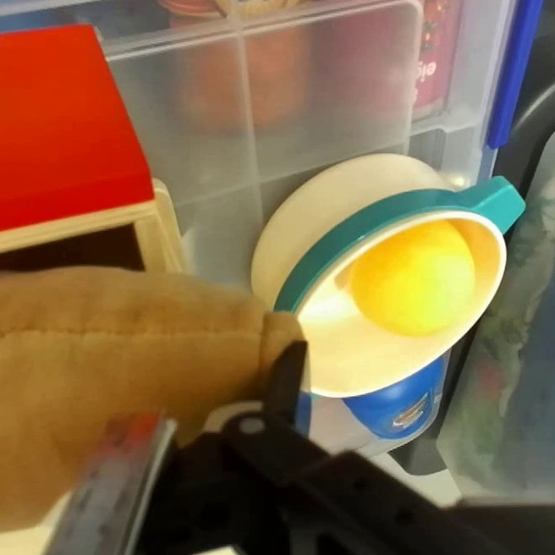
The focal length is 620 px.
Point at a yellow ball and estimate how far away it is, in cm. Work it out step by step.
Location: (412, 277)
Opposite edges: (360, 312), (472, 256)
Size in pixels = sqrt((472 - 360)^2 + (312 - 256)^2) = 125 px
Physical size: about 6.7 cm
Depth = focal length * physical size / size in pixels = 620 * 6.7 / 125 = 33.2 cm
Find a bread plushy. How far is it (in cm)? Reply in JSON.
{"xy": [41, 358], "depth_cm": 13.0}
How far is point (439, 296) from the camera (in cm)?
32.8
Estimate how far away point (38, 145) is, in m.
0.152
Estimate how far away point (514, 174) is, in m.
0.458
